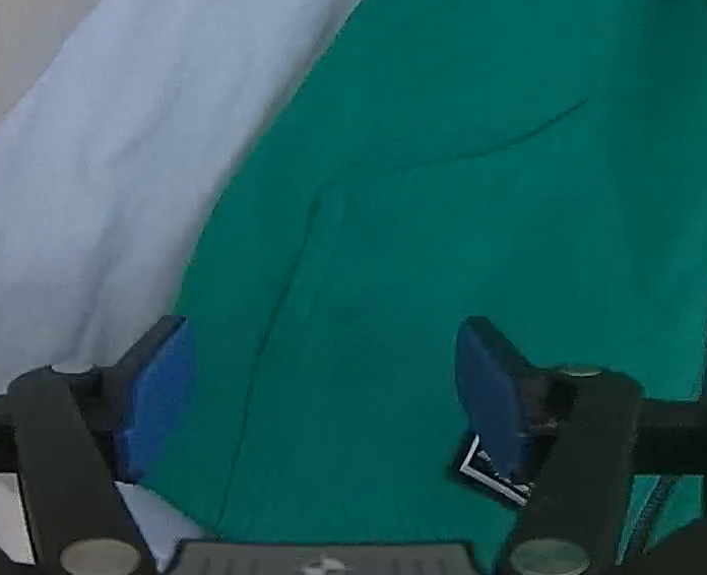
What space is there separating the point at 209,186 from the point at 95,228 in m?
0.043

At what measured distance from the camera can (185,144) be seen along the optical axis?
25.0 cm

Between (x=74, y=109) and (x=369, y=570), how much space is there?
8.15 inches

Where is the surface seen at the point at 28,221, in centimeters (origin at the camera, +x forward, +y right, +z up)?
(22.0, -10.0, 1.8)

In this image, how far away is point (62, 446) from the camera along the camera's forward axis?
8.4 cm

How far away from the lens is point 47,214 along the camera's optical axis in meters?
0.223

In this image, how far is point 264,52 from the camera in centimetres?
27.1

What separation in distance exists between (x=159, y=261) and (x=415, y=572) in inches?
7.60

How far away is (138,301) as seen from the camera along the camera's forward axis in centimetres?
23.7

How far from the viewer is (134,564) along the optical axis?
0.065 meters

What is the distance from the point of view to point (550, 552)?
67 mm

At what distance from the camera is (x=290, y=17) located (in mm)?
279

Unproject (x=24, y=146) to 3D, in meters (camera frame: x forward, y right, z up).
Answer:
(0.221, -0.104, 0.042)

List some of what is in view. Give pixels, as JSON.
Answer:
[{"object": "small dark label", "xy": [481, 468]}]

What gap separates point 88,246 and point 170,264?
1.10 inches
